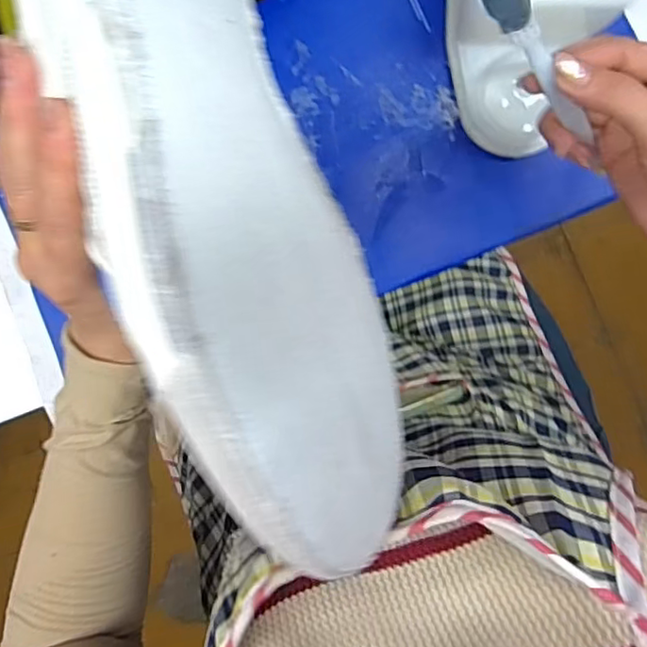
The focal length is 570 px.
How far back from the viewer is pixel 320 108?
17.74 inches

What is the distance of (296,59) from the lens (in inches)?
17.45

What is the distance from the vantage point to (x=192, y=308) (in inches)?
6.11

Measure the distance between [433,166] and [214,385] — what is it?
35.0cm

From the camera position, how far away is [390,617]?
0.244 meters

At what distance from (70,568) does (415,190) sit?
0.349 m

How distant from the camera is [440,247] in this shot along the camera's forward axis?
47.1cm

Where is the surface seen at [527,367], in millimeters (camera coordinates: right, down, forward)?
(162, 30, 489)

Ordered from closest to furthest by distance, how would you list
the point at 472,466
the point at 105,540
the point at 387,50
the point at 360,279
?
the point at 360,279 < the point at 472,466 < the point at 105,540 < the point at 387,50

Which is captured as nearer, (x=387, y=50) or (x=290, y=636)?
(x=290, y=636)

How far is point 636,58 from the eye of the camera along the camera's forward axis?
27.4 cm

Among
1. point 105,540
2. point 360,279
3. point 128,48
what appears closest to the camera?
point 128,48

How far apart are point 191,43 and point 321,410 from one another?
4.96 inches

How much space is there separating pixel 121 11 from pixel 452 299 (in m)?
0.411

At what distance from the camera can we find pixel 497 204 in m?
0.460

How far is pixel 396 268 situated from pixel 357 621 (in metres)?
0.282

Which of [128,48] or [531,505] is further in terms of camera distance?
[531,505]

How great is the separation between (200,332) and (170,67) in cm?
8.2

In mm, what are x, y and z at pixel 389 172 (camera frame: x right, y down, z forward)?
(53, -125, 457)

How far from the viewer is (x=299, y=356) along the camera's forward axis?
0.184 m

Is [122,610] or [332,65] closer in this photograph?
[122,610]

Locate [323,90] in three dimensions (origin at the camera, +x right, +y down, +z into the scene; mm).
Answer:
(1, -194, 449)

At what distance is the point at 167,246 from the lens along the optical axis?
152mm
